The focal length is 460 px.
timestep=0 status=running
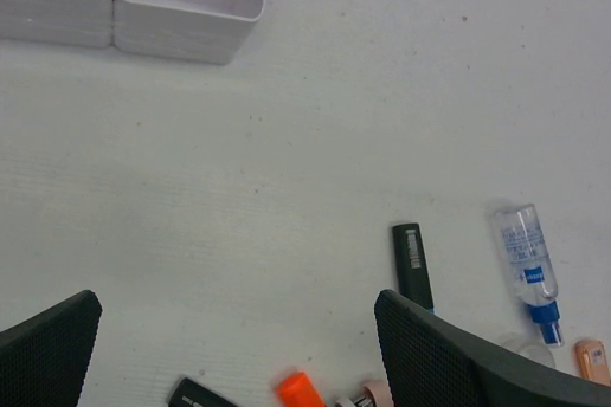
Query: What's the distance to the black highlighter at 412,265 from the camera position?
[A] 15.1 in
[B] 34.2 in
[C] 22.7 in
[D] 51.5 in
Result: [A]
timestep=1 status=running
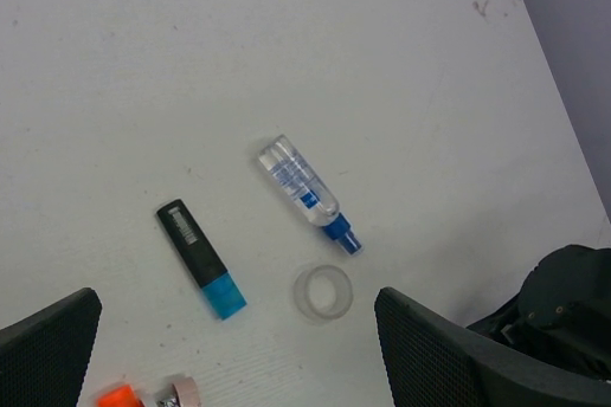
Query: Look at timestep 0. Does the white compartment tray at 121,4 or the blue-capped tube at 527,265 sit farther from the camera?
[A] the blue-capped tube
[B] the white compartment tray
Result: [A]
